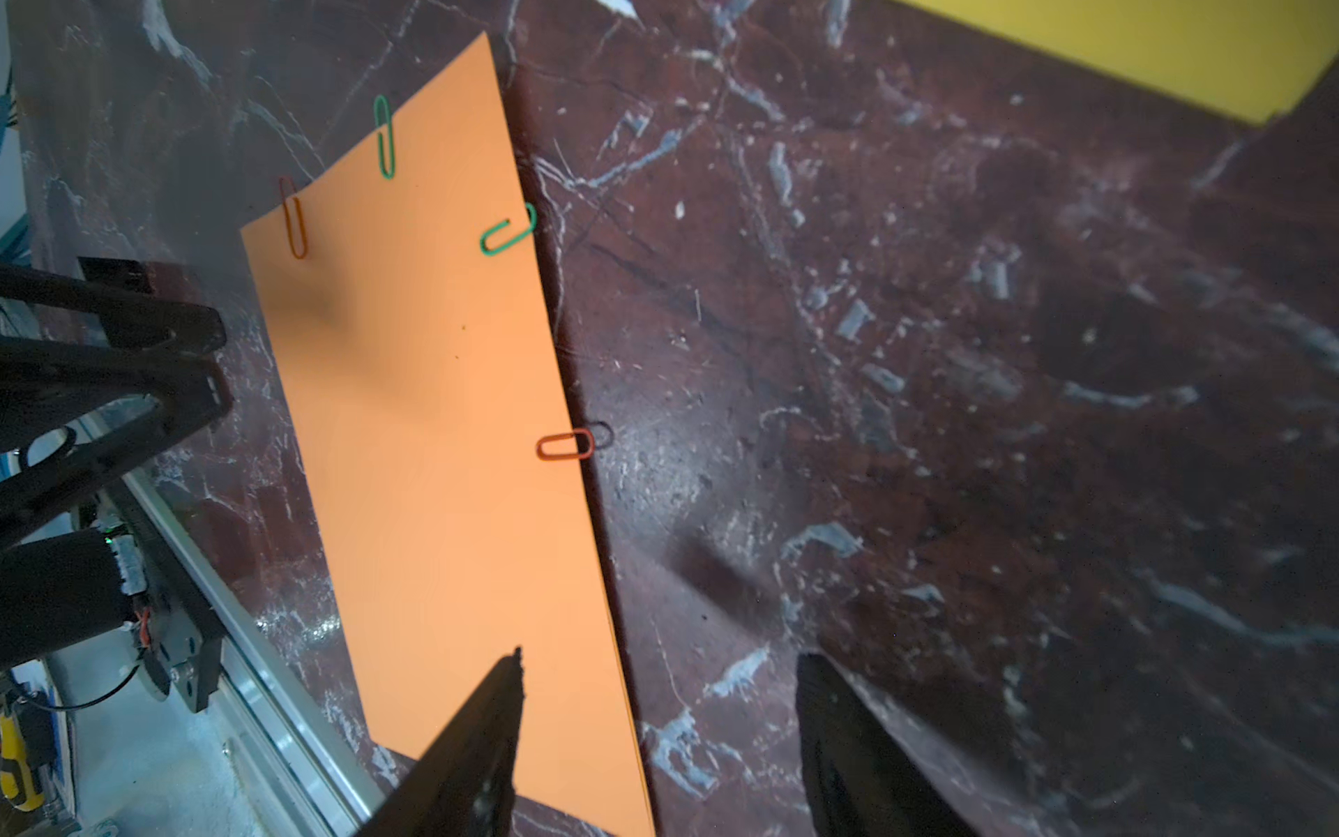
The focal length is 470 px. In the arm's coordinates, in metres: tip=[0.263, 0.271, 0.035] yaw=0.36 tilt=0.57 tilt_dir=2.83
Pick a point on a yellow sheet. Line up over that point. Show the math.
Yellow sheet: pixel (1201, 44)
Spot straight below the gripper: (707, 615)
Error right in the image ≈ 0.075 m
Error up in the image ≈ 0.102 m
Image right, in the arm's axes = (cos(yaw), sin(yaw)) = (cos(0.36), sin(0.36)) = (0.936, 0.352)
Image up, in the arm's axes = (-sin(yaw), cos(yaw)) = (-0.352, 0.936)
Move = error right × image right + error up × image up = 0.075 × (0.936, 0.352) + 0.102 × (-0.352, 0.936) = (0.034, 0.122) m
New position = tip + move = (0.263, 0.271) + (0.034, 0.122) = (0.297, 0.393) m
Distance to move = √(0.034² + 0.122²) = 0.127 m
Lined up already (within 0.02 m)? 0.127 ≥ 0.02, so no
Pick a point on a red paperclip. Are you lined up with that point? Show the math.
Red paperclip: pixel (579, 431)
Spot straight below the gripper: (707, 615)
Error right in the image ≈ -0.037 m
Error up in the image ≈ 0.042 m
Image right, in the arm's axes = (cos(yaw), sin(yaw)) = (cos(0.36), sin(0.36)) = (0.936, 0.352)
Image up, in the arm's axes = (-sin(yaw), cos(yaw)) = (-0.352, 0.936)
Move = error right × image right + error up × image up = -0.037 × (0.936, 0.352) + 0.042 × (-0.352, 0.936) = (-0.049, 0.026) m
New position = tip + move = (0.263, 0.271) + (-0.049, 0.026) = (0.214, 0.297) m
Distance to move = √((-0.049)² + 0.026²) = 0.055 m
Lined up (within 0.02 m)? 0.055 ≥ 0.02, so no
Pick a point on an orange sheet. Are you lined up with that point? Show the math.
Orange sheet: pixel (406, 323)
Spot straight below the gripper: (707, 615)
Error right in the image ≈ -0.105 m
Error up in the image ≈ 0.070 m
Image right, in the arm's axes = (cos(yaw), sin(yaw)) = (cos(0.36), sin(0.36)) = (0.936, 0.352)
Image up, in the arm's axes = (-sin(yaw), cos(yaw)) = (-0.352, 0.936)
Move = error right × image right + error up × image up = -0.105 × (0.936, 0.352) + 0.070 × (-0.352, 0.936) = (-0.123, 0.029) m
New position = tip + move = (0.263, 0.271) + (-0.123, 0.029) = (0.140, 0.300) m
Distance to move = √((-0.123)² + 0.029²) = 0.126 m
Lined up (within 0.02 m)? 0.126 ≥ 0.02, so no
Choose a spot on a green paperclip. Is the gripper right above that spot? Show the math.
Green paperclip: pixel (379, 102)
Spot straight below the gripper: (707, 615)
Error right in the image ≈ -0.111 m
Error up in the image ≈ 0.134 m
Image right, in the arm's axes = (cos(yaw), sin(yaw)) = (cos(0.36), sin(0.36)) = (0.936, 0.352)
Image up, in the arm's axes = (-sin(yaw), cos(yaw)) = (-0.352, 0.936)
Move = error right × image right + error up × image up = -0.111 × (0.936, 0.352) + 0.134 × (-0.352, 0.936) = (-0.151, 0.086) m
New position = tip + move = (0.263, 0.271) + (-0.151, 0.086) = (0.112, 0.357) m
Distance to move = √((-0.151)² + 0.086²) = 0.174 m
Lined up (within 0.02 m)? 0.174 ≥ 0.02, so no
